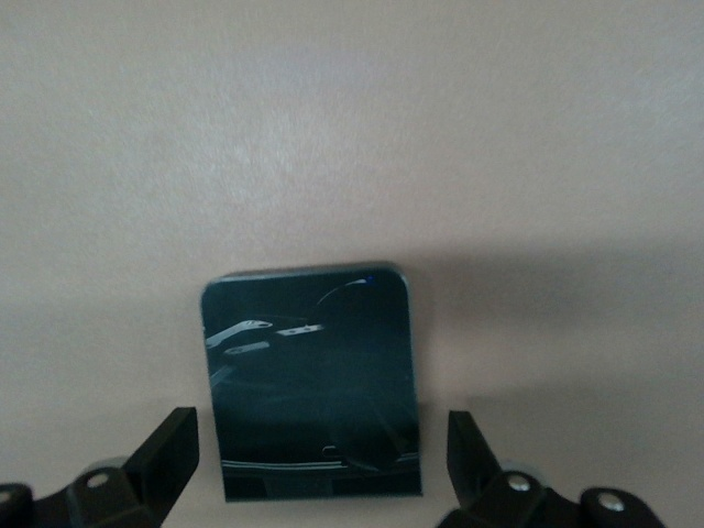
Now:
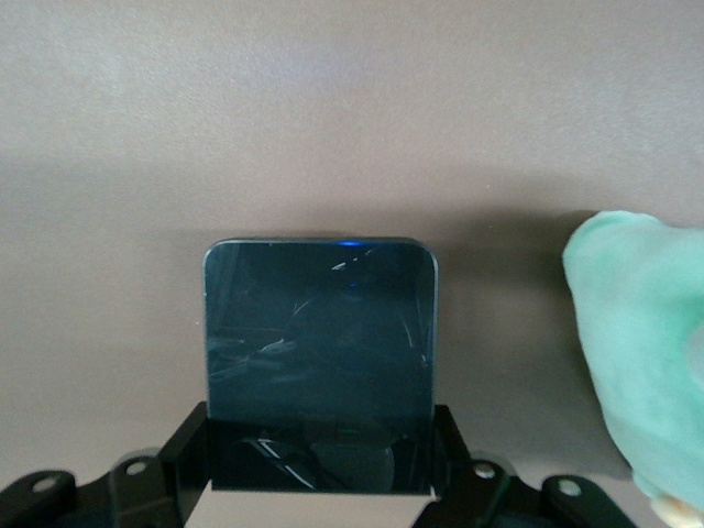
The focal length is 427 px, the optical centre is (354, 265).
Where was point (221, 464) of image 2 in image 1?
moved
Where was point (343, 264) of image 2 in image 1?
moved
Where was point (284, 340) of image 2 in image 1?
moved
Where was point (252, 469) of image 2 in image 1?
moved
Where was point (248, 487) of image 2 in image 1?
moved
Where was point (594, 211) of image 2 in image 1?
out of view
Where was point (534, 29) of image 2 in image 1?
out of view
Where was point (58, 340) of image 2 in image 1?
out of view
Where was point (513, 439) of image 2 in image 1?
out of view
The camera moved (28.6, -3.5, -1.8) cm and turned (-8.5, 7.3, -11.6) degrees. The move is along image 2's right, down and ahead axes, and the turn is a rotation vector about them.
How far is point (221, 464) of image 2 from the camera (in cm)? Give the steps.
Match in image 1: it moved, so can't triangulate
Depth ~ 13.8 cm
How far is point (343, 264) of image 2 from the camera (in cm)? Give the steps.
Match in image 1: it moved, so can't triangulate
Depth ~ 13.3 cm
